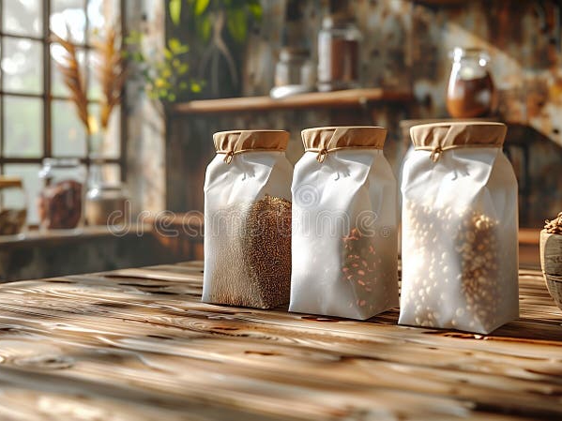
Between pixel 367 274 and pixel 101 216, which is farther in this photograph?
pixel 101 216

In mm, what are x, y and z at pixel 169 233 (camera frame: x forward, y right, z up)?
(3183, -464, -97)

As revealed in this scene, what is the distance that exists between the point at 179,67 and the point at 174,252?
31.0 inches

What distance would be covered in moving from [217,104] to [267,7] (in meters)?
0.53

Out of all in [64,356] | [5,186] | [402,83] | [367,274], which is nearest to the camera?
[64,356]

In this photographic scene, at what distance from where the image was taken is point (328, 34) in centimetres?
299

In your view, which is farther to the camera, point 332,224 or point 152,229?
point 152,229

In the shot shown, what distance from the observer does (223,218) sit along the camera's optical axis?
95cm

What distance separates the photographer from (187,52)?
3431 mm

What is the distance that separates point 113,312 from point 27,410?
371 mm

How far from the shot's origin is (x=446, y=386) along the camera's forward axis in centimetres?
60

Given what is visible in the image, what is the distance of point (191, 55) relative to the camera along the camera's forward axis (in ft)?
11.3

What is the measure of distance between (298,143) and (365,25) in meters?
0.55

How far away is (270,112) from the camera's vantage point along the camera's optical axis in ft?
11.1

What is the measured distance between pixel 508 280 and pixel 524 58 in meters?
2.30

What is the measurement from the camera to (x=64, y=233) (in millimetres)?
2847

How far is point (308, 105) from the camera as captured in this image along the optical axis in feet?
10.0

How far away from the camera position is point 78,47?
3.25 meters

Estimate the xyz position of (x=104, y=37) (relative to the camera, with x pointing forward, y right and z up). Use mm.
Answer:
(3305, -764, 752)

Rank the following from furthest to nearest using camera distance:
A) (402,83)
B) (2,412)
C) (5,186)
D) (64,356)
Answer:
(402,83), (5,186), (64,356), (2,412)

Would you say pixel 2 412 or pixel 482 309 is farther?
pixel 482 309

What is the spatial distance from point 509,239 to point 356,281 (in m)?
0.17

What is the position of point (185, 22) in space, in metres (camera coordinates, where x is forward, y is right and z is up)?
(3.40, -0.42, 0.84)
